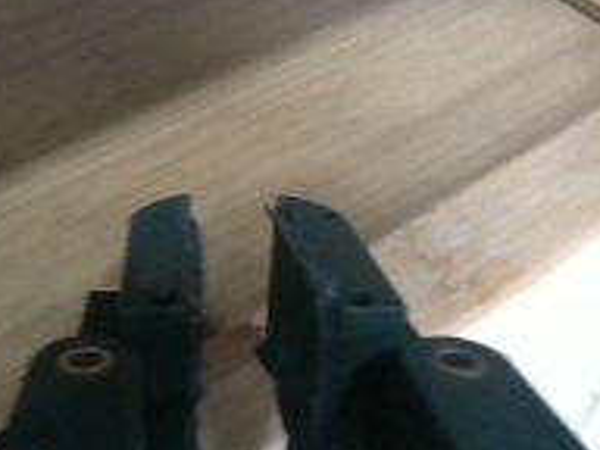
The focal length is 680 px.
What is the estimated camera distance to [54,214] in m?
0.13

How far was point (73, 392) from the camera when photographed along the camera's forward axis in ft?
0.20

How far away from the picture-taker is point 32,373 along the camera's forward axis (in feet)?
0.21

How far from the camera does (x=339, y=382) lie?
0.247ft

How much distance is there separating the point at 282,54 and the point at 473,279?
72 millimetres

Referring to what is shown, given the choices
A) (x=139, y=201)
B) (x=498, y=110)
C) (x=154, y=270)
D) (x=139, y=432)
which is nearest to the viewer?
(x=139, y=432)

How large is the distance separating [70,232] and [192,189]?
1.04 inches

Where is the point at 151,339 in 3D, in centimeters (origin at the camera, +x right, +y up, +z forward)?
(-1.6, -1.2, 7.2)

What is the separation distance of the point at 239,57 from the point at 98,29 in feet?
0.12

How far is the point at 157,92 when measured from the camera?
0.511 feet

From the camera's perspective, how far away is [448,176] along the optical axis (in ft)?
0.50

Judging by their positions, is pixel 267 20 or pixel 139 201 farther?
pixel 267 20

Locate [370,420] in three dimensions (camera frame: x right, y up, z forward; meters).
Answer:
(0.007, -0.022, 0.077)

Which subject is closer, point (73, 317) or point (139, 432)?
point (139, 432)

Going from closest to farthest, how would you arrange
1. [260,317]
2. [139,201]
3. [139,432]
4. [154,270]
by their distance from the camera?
[139,432] < [154,270] < [260,317] < [139,201]

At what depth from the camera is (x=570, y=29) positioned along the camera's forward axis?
18.7 centimetres

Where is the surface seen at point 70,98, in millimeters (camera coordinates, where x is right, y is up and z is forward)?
(-53, 29, 151)

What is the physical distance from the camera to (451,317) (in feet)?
0.39

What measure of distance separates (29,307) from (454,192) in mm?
89

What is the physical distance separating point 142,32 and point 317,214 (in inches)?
3.79

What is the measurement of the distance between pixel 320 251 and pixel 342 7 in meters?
0.11

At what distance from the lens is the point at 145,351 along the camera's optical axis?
2.83 inches

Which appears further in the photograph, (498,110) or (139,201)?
(498,110)
